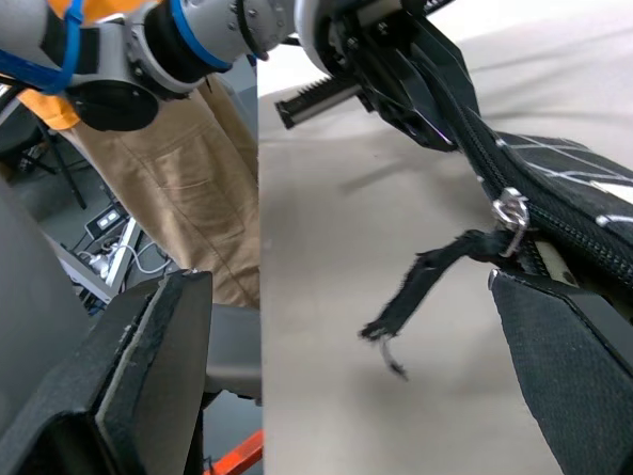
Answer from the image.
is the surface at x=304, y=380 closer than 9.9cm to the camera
No
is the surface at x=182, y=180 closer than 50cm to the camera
No
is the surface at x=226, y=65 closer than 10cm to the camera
No
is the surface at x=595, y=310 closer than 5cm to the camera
No
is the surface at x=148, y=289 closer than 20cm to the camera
Yes
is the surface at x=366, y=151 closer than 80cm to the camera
Yes
